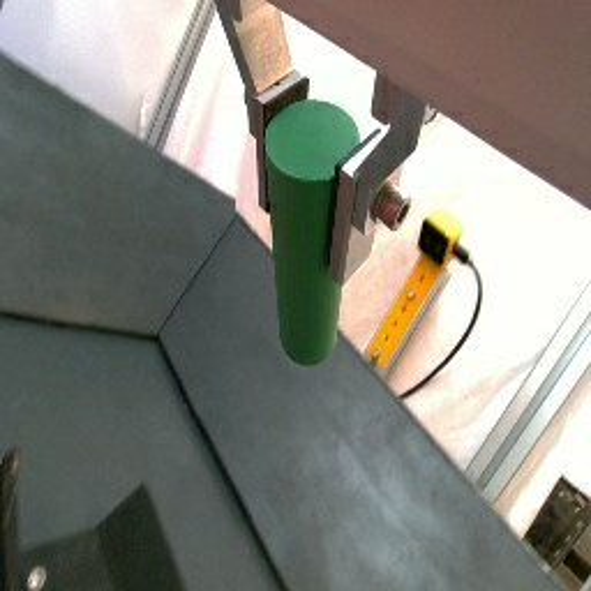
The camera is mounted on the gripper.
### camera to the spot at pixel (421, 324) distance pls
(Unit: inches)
21.0 inches

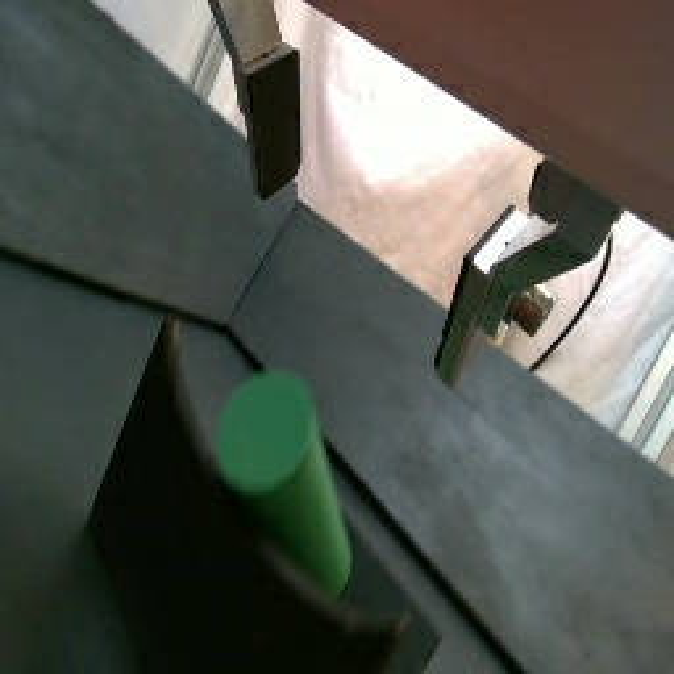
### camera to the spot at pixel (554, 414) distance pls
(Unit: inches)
15.2 inches

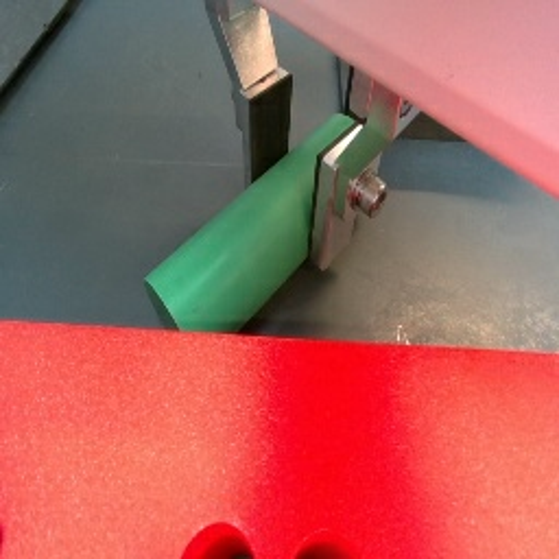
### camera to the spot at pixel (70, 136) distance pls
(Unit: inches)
7.8 inches

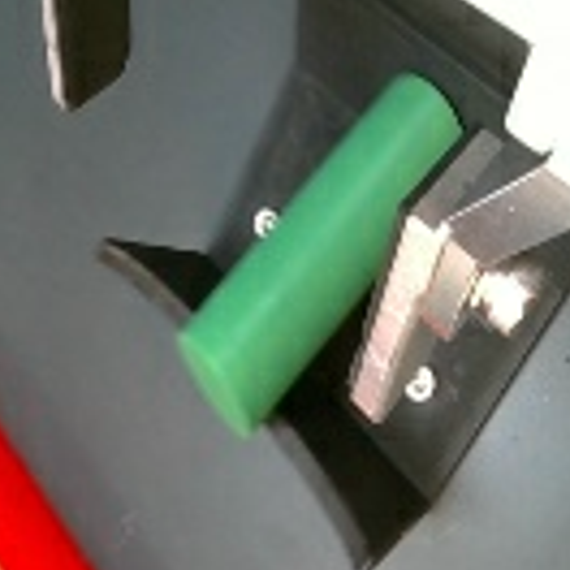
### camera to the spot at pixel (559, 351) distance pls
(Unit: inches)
9.5 inches

